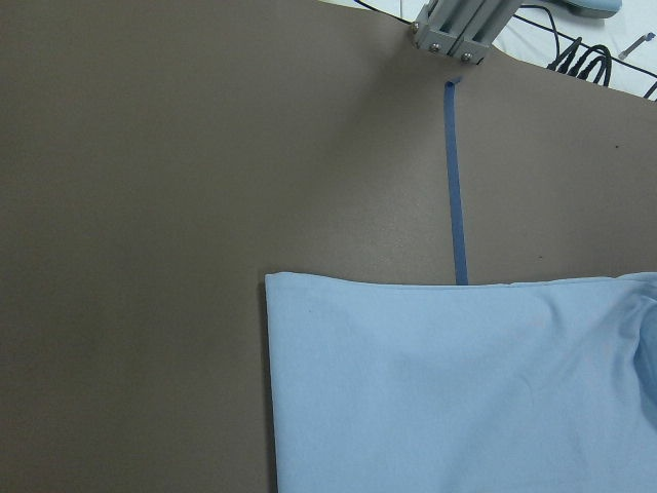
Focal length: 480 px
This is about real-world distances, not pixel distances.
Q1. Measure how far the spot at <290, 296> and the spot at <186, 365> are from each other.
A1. Taking depth into account, the spot at <290, 296> and the spot at <186, 365> are 7.5 centimetres apart.

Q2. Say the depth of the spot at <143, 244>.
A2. Measured from the camera, the spot at <143, 244> is 29.5 centimetres away.

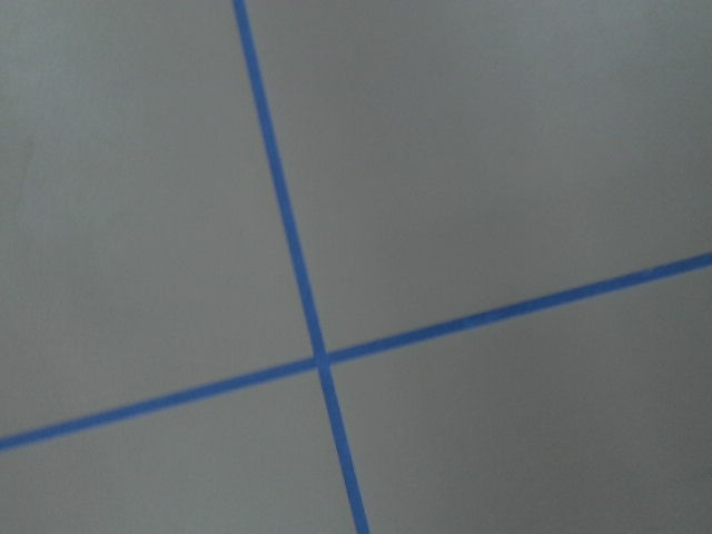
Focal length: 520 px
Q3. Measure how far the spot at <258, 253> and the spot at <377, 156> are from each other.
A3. Taking depth into account, the spot at <258, 253> and the spot at <377, 156> are 12.4 centimetres apart.

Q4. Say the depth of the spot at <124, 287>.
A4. Measured from the camera, the spot at <124, 287> is 41.8 centimetres away.

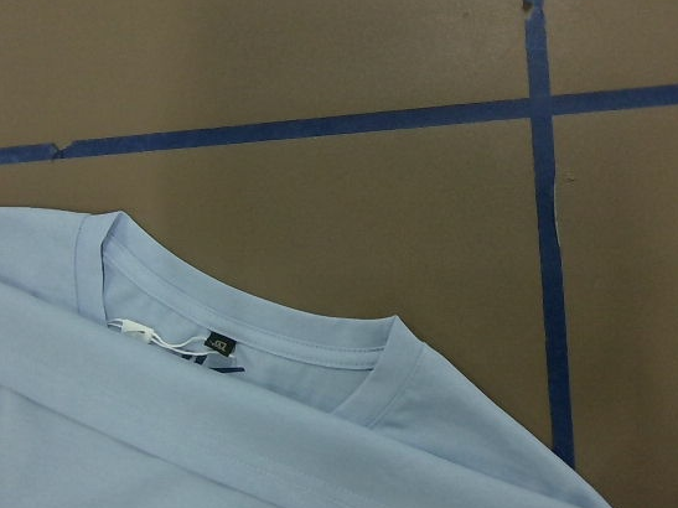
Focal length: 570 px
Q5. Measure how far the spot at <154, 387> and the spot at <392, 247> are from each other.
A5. Taking depth into account, the spot at <154, 387> and the spot at <392, 247> are 14.3 centimetres apart.

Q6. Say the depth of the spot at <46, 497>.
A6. Measured from the camera, the spot at <46, 497> is 30.6 centimetres away.

